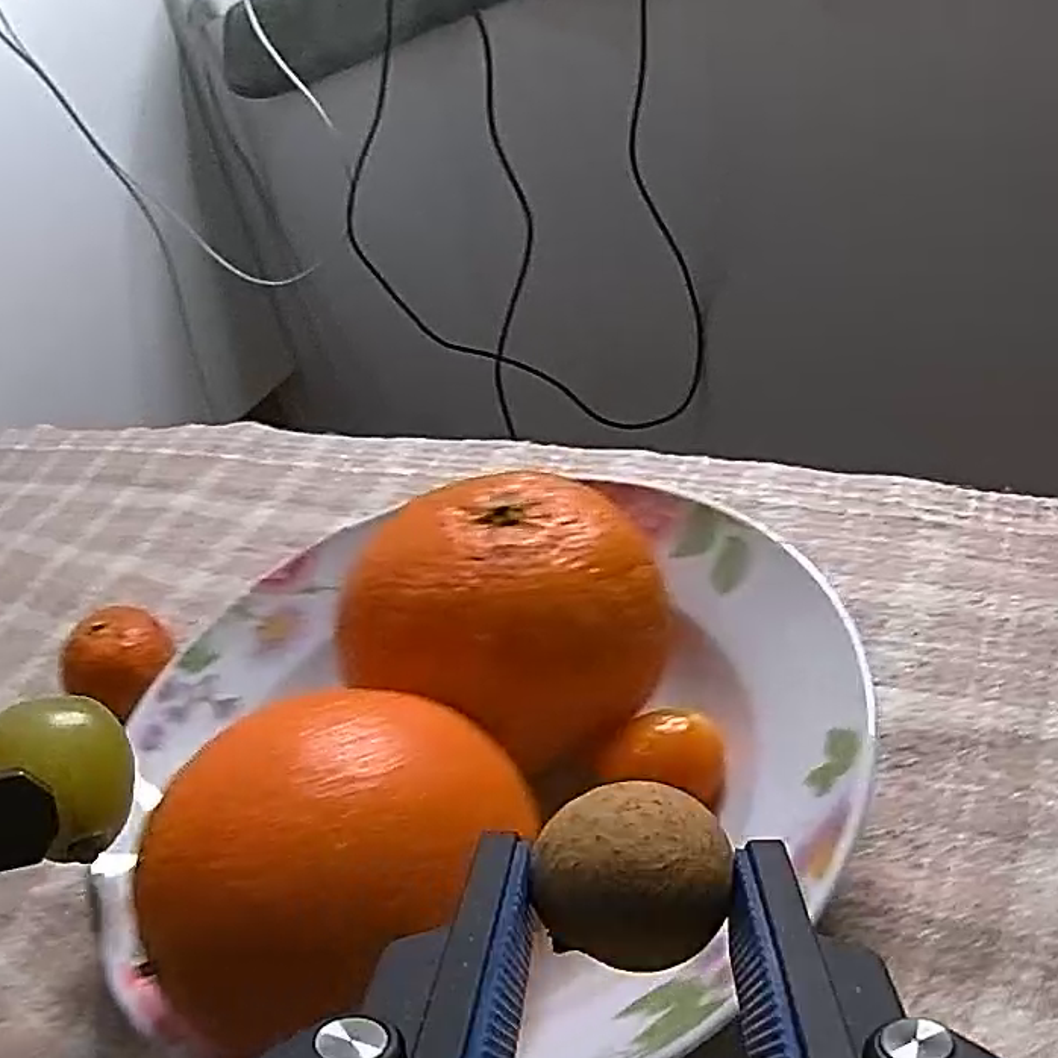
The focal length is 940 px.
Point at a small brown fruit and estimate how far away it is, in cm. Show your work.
Position in the image: (634, 873)
Endpoints: (532, 876), (731, 876)
Span in the image = 731 - 532 = 199 px
Physical span ~ 2.5 cm
Distance = focal length * physical span / span in the image = 940 * 2.5 / 199 = 11.8 cm
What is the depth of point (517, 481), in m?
0.207
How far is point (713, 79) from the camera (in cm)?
46.3
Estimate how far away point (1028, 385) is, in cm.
52.0
